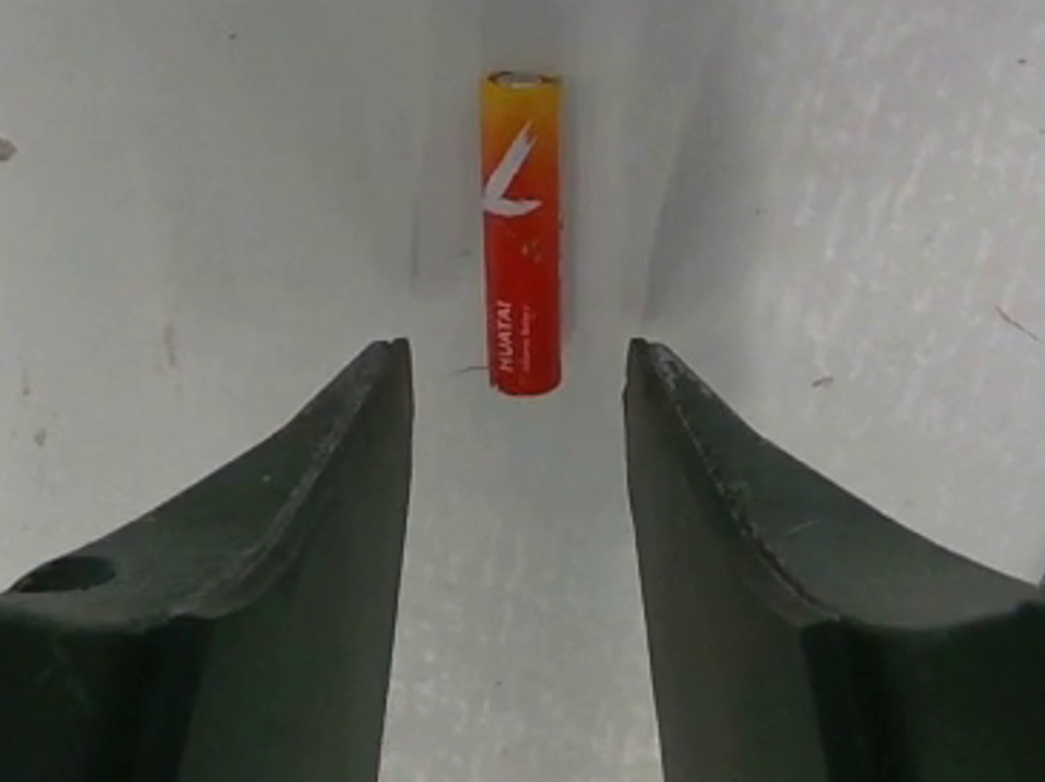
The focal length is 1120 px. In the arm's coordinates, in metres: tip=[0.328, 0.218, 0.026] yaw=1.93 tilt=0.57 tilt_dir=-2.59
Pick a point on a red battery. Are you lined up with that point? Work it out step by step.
Red battery: at (513, 236)
Where the gripper would land: (516, 363)
Offset right in the picture ≈ -0.001 m
Offset up in the picture ≈ 0.018 m
Picture right, in the arm's axes = (cos(yaw), sin(yaw)) = (cos(1.93), sin(1.93)) = (-0.352, 0.936)
Picture up, in the arm's axes = (-sin(yaw), cos(yaw)) = (-0.936, -0.352)
Move = offset right × picture right + offset up × picture up = -0.001 × (-0.352, 0.936) + 0.018 × (-0.936, -0.352) = (-0.016, -0.007) m
Goal = tip + move = (0.328, 0.218) + (-0.016, -0.007) = (0.312, 0.211) m
Distance to move = √((-0.016)² + (-0.007)²) = 0.017 m
Lined up (within 0.02 m)? 0.017 < 0.02, so yes
